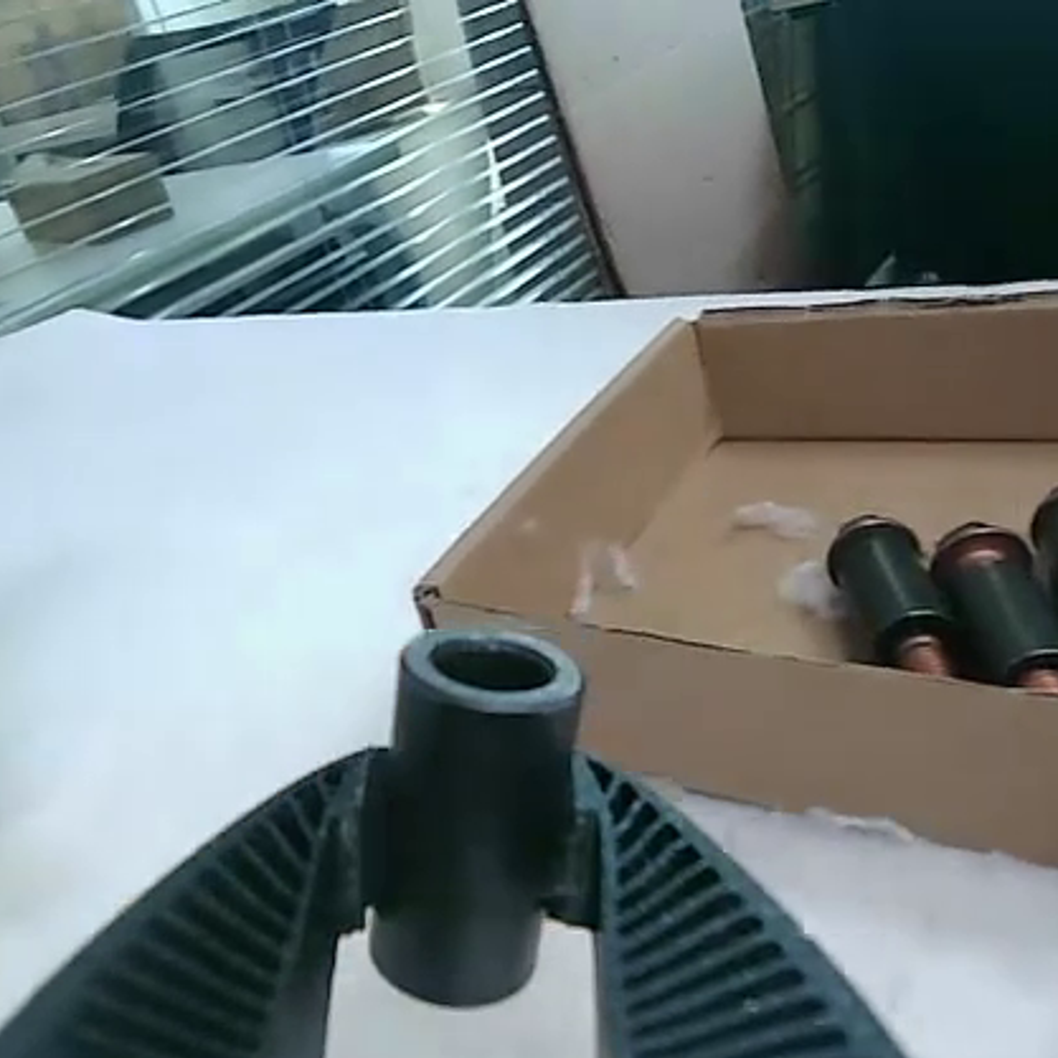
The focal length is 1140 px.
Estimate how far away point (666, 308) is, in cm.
48.5
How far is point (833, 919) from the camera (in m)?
0.198
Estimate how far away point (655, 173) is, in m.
1.264
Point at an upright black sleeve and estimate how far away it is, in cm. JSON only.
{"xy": [480, 724], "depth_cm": 11.3}
